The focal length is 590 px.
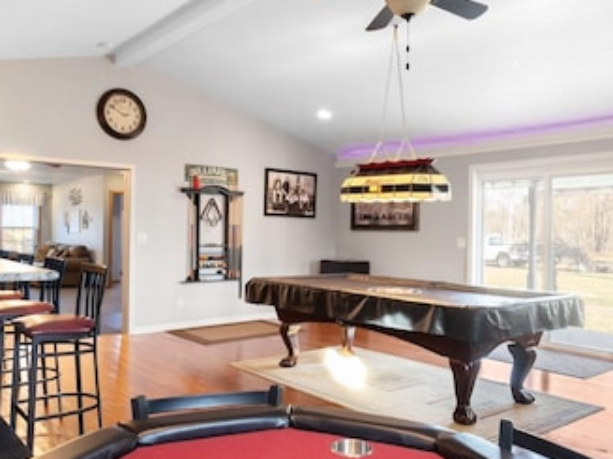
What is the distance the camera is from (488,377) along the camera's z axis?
16.5 ft

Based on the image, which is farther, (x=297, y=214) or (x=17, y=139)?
(x=297, y=214)

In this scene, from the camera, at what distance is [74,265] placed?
10901mm

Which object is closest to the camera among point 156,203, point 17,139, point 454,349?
point 454,349

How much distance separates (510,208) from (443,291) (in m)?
2.61

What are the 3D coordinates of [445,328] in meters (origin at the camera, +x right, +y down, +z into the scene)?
(0.83, 0.60, 3.54)

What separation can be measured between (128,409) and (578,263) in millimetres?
4752

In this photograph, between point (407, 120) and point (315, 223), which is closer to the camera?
point (407, 120)

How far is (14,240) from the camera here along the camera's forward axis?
45.2 feet

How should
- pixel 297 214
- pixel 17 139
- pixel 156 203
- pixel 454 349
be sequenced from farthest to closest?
1. pixel 297 214
2. pixel 156 203
3. pixel 17 139
4. pixel 454 349

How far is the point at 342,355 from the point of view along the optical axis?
5.68 m

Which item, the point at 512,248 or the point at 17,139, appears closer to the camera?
the point at 17,139

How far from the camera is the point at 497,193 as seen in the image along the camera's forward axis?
6965 mm

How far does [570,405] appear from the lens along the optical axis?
4240 millimetres

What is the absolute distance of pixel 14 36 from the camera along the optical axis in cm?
488

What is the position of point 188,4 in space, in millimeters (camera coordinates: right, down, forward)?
(-974, -1847, 4806)

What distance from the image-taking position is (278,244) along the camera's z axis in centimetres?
802

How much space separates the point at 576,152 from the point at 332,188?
3513 mm

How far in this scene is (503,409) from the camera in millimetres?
4107

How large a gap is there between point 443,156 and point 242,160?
99.7 inches

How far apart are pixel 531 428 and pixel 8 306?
342 cm

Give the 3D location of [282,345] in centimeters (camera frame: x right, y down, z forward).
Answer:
(-26, 122, 616)

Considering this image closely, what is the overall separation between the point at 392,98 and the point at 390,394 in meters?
3.31
